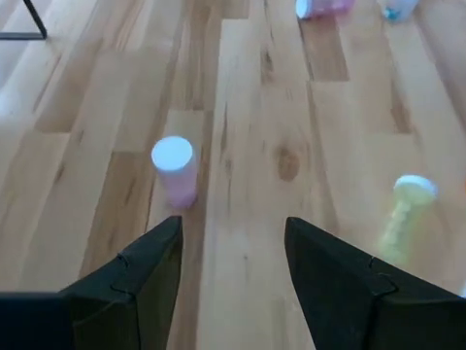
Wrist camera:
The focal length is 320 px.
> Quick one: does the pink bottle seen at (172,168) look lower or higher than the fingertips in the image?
higher
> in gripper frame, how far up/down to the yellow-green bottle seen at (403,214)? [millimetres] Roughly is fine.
51 millimeters down
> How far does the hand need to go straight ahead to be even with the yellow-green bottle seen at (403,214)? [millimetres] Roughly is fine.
115 millimeters
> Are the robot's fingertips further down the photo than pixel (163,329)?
no
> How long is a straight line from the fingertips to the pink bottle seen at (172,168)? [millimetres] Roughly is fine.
93 millimeters
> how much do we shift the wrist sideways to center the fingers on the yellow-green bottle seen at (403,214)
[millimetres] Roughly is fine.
134 millimeters right
